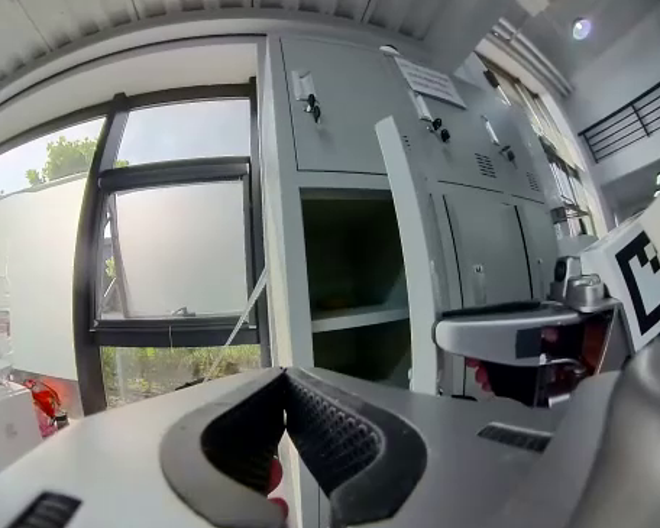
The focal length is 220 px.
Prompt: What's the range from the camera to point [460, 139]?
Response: about 488 millimeters

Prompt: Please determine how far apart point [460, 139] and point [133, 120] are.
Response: about 1737 millimeters

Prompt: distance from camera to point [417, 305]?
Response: about 189 millimeters

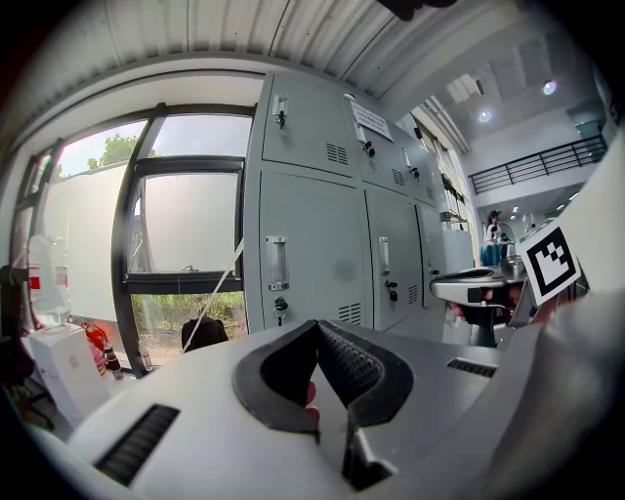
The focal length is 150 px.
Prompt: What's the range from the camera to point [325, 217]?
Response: about 341 millimeters

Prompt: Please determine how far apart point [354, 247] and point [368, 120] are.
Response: about 553 millimeters

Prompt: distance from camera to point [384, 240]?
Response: about 412 millimeters

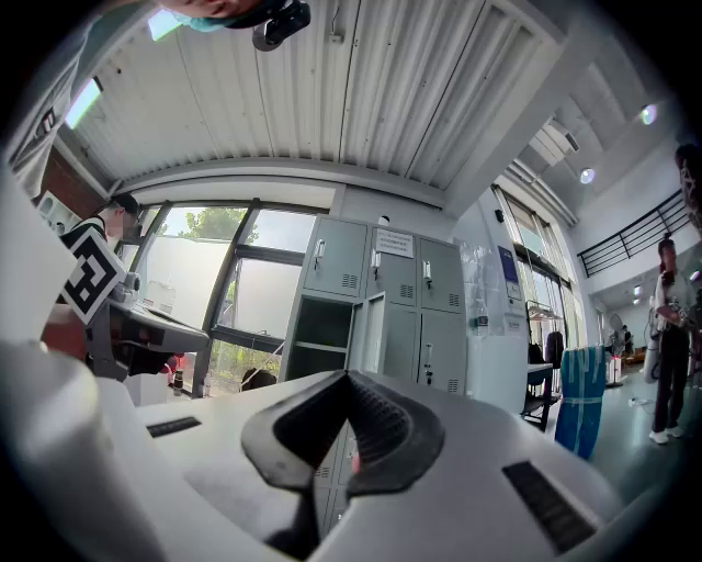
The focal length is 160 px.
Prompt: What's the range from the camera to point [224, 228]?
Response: about 1587 millimeters

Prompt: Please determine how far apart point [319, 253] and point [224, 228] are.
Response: about 1604 millimeters

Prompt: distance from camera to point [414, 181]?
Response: about 1610 millimeters

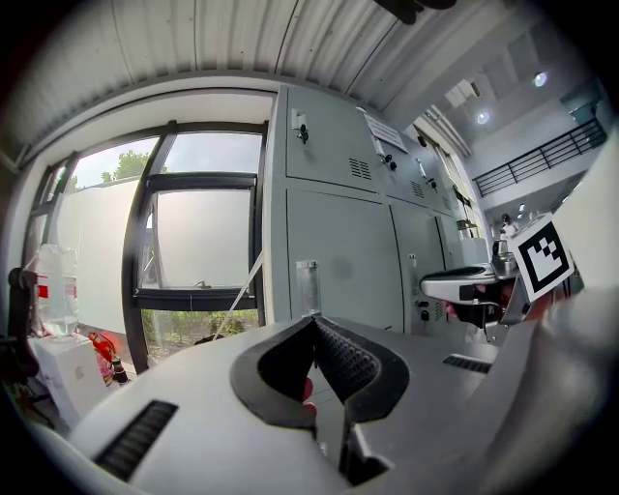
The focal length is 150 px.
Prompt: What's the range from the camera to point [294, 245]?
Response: about 261 millimeters

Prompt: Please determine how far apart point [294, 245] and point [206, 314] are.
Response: about 980 millimeters

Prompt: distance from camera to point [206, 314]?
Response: about 806 millimeters

